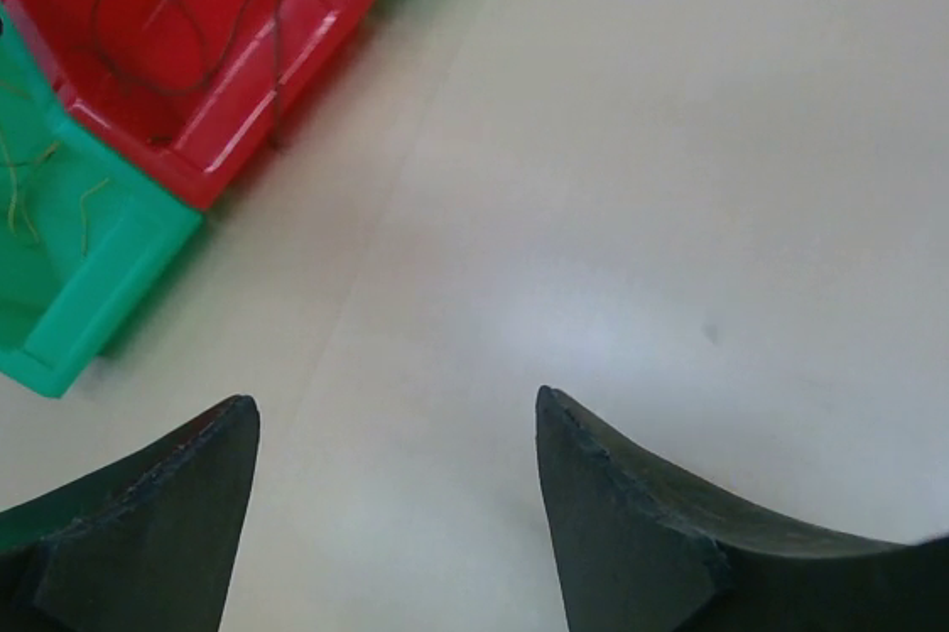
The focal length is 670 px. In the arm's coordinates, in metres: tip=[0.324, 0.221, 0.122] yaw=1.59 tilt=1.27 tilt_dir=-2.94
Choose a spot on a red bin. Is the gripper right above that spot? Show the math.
Red bin: at (176, 27)
Where the gripper would land: (547, 460)
Error right in the image ≈ -0.205 m
Error up in the image ≈ 0.270 m
Image right, in the arm's axes = (cos(yaw), sin(yaw)) = (cos(1.59), sin(1.59)) = (-0.019, 1.000)
Image up, in the arm's axes = (-sin(yaw), cos(yaw)) = (-1.000, -0.019)
Move = error right × image right + error up × image up = -0.205 × (-0.019, 1.000) + 0.270 × (-1.000, -0.019) = (-0.266, -0.210) m
New position = tip + move = (0.324, 0.221) + (-0.266, -0.210) = (0.058, 0.011) m
Distance to move = √((-0.266)² + (-0.210)²) = 0.339 m
Lined up (within 0.02 m)? 0.339 ≥ 0.02, so no
